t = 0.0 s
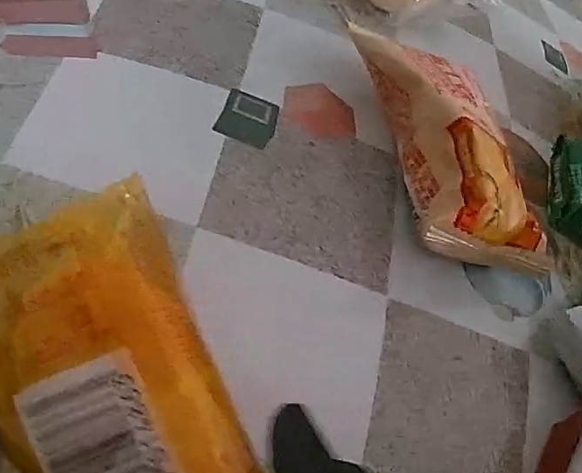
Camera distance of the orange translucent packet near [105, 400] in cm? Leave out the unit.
9
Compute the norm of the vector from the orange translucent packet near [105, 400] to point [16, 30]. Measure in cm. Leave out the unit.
16
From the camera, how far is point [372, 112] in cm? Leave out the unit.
22
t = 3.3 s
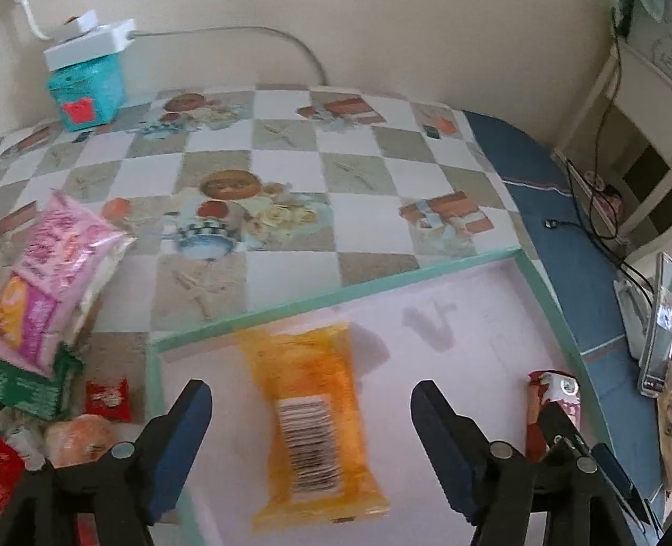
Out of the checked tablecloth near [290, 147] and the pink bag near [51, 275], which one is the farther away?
checked tablecloth
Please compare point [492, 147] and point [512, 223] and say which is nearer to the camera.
point [512, 223]
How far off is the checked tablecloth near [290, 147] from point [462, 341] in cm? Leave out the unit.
23
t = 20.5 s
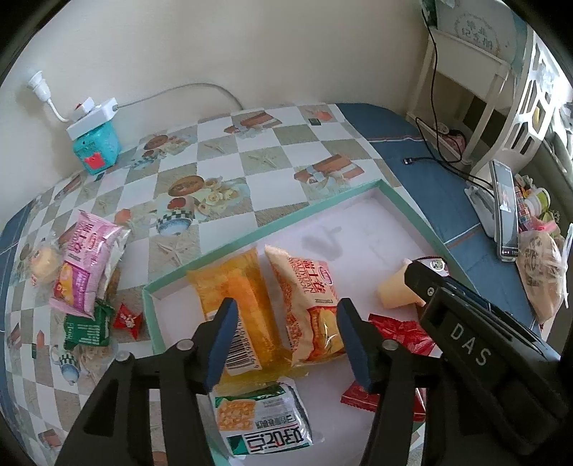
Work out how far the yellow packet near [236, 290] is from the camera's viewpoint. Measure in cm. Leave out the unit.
16
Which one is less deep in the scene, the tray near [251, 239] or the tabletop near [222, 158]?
tray
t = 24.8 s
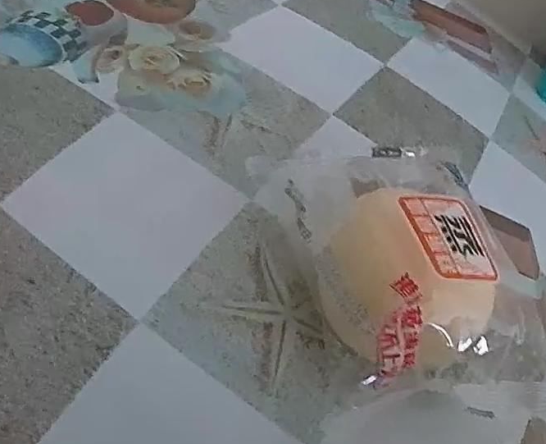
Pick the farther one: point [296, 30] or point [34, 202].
point [296, 30]
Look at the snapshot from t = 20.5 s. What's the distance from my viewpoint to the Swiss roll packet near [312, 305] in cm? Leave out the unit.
15
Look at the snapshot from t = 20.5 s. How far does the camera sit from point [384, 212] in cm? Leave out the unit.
25
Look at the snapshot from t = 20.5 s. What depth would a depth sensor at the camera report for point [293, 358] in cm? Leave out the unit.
14
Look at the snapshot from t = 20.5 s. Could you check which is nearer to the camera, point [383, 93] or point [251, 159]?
point [251, 159]
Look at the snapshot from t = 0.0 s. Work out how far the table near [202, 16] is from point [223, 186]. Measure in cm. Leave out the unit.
9
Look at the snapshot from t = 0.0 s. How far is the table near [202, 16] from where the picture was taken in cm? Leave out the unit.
22
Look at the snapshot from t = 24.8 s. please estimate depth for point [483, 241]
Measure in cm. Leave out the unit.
14
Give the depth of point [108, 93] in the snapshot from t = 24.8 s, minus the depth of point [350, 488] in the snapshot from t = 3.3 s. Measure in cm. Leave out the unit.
7
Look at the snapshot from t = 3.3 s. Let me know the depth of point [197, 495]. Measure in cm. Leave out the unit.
14
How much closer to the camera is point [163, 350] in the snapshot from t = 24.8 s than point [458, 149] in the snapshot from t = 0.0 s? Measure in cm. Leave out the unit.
3
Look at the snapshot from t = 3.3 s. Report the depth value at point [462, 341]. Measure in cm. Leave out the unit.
22
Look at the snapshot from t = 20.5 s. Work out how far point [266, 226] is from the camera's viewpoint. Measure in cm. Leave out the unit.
21
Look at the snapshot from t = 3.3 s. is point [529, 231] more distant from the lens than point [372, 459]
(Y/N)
Y
